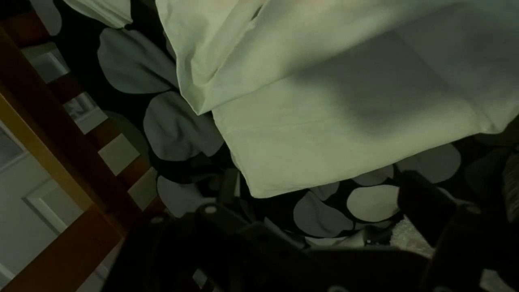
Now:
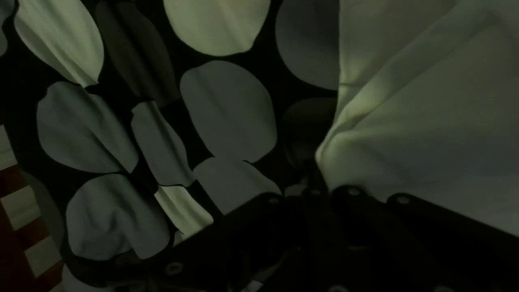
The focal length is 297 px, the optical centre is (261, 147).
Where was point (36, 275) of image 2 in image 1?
[142, 208]
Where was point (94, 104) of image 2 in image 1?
[135, 39]
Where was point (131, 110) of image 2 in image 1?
[162, 32]
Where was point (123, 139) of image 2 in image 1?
[164, 60]
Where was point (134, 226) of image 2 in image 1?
[195, 129]
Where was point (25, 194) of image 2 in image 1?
[112, 146]
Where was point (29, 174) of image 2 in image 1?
[110, 111]
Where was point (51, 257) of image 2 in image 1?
[150, 191]
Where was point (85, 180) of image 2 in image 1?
[149, 100]
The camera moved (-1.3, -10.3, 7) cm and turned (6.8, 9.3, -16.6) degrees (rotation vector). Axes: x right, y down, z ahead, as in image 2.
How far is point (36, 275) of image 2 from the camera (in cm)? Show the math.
Same point in image 1: (142, 208)
Lens distortion: small
With the camera's turn undone = (142, 208) rotated by (-6.8, -9.3, 16.6) degrees = (58, 204)
Disparity in y = 204 − 275 = -71 px
Pixels from centre = 204 − 147 = 57 px
Depth = (focal length × move down − pixels from centre × move ahead) ÷ disparity = (297 × (-10.3) − 57 × 7) ÷ (-71) = (-3059.1 − 399) ÷ (-71) = -3458.1 ÷ (-71) = 48.7 cm
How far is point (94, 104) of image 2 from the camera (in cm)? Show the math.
Same point in image 1: (135, 39)
Lens distortion: small
With the camera's turn undone = (135, 39) rotated by (-6.8, -9.3, 16.6) degrees = (115, 31)
Disparity in y = 31 − 104 = -73 px
Pixels from centre = 31 − 147 = -116 px
Depth = (focal length × move down − pixels from centre × move ahead) ÷ disparity = (297 × (-10.3) − (-116) × 7) ÷ (-73) = (-3059.1 − (-812)) ÷ (-73) = -2247.1 ÷ (-73) = 30.8 cm
